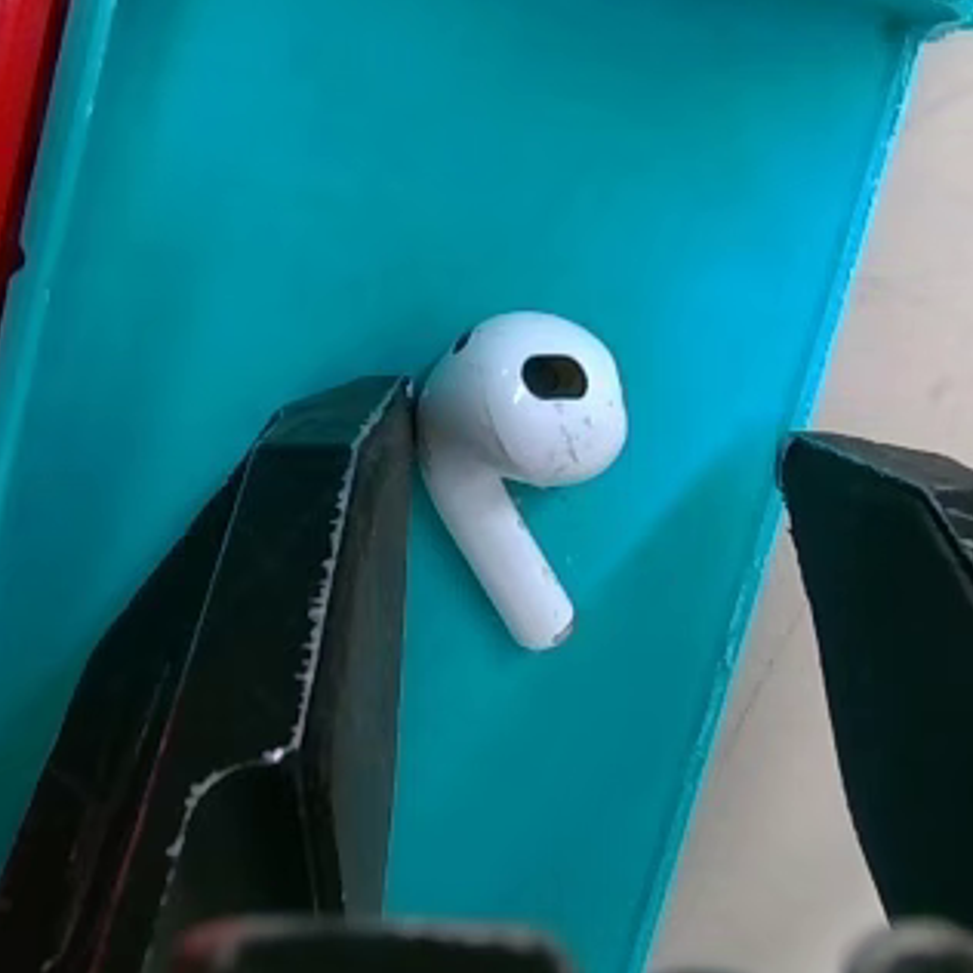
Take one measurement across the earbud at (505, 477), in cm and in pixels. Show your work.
Real size: about 2.4 cm
Endpoints: (477, 576), (551, 319)
Size in the image = sqrt((551 - 477)^2 + (576 - 319)^2) = 267 px
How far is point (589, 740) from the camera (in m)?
0.117
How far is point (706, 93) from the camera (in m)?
0.113
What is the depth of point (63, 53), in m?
0.074
